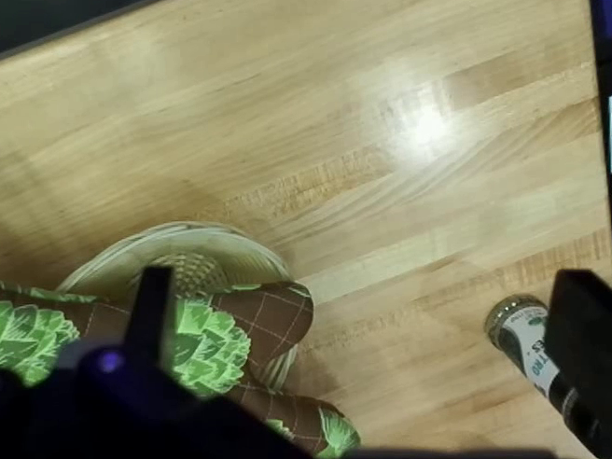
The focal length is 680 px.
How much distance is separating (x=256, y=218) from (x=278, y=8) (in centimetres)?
13.8

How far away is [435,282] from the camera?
521 mm

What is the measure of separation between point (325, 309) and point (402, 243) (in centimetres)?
7.3

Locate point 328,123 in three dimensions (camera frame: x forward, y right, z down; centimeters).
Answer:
(45.0, 1.4, -7.0)

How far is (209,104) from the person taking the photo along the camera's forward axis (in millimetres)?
423

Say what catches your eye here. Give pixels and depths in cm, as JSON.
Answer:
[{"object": "spice jar", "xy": [523, 339], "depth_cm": 51.7}, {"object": "brown-green oven mitt", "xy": [6, 339], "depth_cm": 35.5}, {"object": "pale basket", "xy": [176, 241], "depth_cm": 40.4}]

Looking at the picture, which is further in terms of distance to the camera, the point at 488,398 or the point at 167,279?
the point at 488,398

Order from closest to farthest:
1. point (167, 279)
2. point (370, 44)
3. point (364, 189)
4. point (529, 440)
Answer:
point (167, 279) < point (370, 44) < point (364, 189) < point (529, 440)

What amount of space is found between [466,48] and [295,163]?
0.13 metres

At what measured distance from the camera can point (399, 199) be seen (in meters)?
0.49

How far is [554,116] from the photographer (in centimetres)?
49.1

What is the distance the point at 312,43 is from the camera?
16.74 inches

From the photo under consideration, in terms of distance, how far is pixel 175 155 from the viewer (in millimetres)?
430

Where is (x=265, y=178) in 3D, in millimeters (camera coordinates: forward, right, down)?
(453, -27, -34)

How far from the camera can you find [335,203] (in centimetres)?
47.5

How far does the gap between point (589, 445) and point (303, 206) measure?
0.24 metres

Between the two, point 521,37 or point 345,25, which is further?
point 521,37

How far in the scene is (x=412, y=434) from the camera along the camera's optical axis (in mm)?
569
